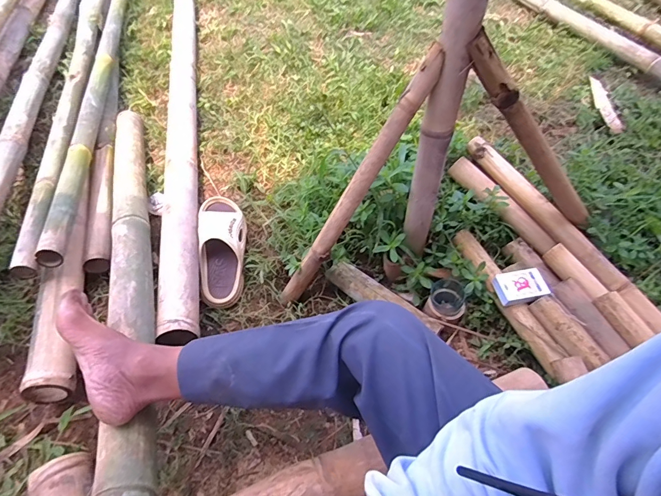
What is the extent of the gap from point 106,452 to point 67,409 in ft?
0.956

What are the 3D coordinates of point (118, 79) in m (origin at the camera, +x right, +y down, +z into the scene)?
(-0.728, -0.580, 1.332)

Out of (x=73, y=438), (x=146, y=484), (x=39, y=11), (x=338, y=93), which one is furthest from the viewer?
(x=39, y=11)

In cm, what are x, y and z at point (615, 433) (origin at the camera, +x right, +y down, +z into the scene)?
(20.0, 13.0, 27.2)

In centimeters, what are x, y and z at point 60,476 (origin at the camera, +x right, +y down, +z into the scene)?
(-43.6, 36.9, 62.6)

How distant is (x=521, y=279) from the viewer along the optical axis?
0.806 m

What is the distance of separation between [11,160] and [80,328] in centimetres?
64.9

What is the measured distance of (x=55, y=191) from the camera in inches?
34.42

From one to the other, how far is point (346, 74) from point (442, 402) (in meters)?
1.113

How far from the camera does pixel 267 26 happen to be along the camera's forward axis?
149.0cm

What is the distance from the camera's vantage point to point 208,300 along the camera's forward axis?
87.0cm

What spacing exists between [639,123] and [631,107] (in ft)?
0.249

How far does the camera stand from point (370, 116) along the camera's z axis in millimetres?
1143

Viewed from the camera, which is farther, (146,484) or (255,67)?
(255,67)

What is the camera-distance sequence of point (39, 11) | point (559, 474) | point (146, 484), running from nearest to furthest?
1. point (559, 474)
2. point (146, 484)
3. point (39, 11)

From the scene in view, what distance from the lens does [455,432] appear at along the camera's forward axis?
39.6 centimetres

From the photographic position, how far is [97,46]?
4.288 feet

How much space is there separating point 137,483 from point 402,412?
0.354 meters

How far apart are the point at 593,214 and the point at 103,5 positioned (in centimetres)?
184.0

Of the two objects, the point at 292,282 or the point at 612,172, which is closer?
the point at 292,282

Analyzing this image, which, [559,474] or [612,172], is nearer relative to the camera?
[559,474]

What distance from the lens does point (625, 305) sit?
0.730 meters

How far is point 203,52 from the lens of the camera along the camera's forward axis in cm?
142.0
